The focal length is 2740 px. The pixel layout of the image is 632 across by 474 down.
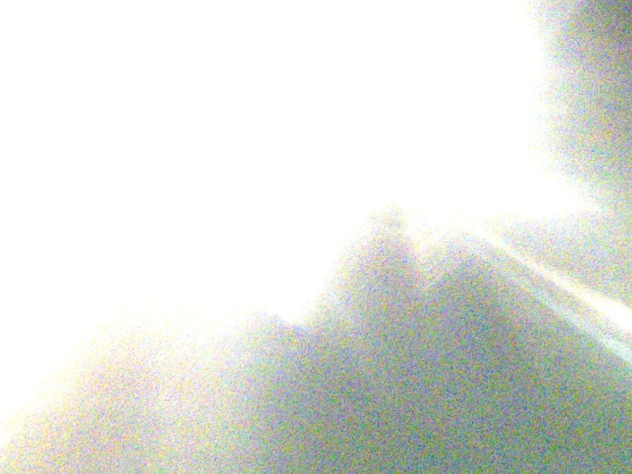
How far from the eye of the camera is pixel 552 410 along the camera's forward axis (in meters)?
14.0

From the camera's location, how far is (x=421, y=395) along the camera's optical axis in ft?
47.8

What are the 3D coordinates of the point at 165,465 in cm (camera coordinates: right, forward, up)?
(-63, 1146, -94)

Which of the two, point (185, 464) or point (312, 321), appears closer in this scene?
point (185, 464)

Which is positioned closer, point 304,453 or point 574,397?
point 304,453

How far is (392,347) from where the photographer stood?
1676 centimetres

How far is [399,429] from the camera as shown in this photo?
13.0m

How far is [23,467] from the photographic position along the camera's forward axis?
11.5m

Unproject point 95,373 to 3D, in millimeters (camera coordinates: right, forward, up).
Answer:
(-1227, 15328, -756)

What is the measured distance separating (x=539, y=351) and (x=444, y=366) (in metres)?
1.39

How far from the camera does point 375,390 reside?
1457 cm

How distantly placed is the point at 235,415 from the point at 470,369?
8.22ft

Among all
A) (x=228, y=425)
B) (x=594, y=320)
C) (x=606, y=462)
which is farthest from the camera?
(x=594, y=320)

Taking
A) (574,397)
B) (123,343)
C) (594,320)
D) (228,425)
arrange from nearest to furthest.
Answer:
(228,425) → (574,397) → (123,343) → (594,320)

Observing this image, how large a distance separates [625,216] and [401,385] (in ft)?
58.3

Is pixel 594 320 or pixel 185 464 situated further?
pixel 594 320

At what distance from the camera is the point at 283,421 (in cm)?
1307

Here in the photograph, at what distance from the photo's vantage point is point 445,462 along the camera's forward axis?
11.7 m

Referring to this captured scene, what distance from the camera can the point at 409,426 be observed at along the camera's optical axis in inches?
518

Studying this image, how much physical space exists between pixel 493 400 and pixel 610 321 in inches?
192

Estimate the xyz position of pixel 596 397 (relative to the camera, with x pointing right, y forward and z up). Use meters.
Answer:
(1.50, 14.64, -0.85)

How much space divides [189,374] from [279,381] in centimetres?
52

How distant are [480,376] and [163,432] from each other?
10.9ft
